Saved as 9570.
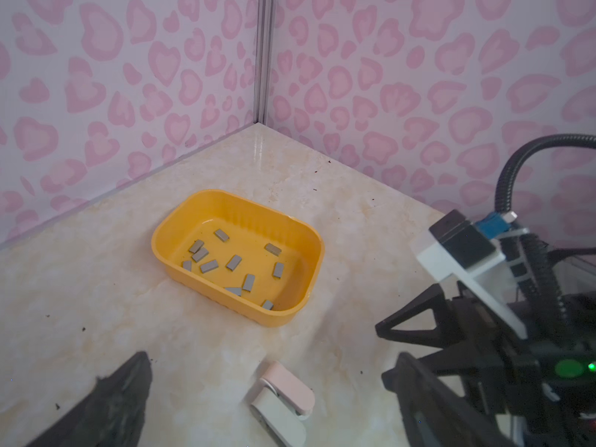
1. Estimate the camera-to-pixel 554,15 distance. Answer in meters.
0.446
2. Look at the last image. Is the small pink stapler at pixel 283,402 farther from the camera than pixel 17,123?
Nope
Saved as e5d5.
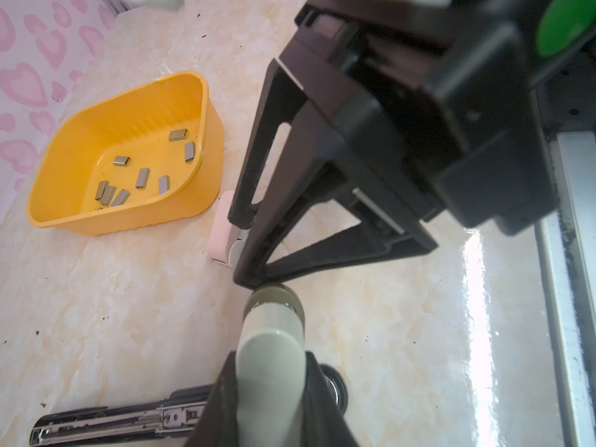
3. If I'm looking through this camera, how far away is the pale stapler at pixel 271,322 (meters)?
0.078
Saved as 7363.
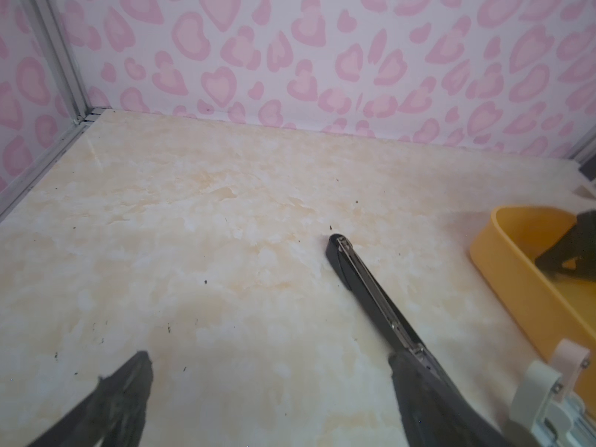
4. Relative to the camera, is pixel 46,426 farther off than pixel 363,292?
Nope
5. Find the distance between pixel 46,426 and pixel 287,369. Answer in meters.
0.194
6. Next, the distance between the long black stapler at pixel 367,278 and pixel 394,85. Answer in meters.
0.447
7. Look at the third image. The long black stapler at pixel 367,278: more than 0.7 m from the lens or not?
Nope
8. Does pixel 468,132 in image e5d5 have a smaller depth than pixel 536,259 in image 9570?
Yep
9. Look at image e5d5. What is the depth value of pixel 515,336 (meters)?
0.189
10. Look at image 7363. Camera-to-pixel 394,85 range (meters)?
0.562
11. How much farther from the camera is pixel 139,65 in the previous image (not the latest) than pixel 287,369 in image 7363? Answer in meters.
0.200
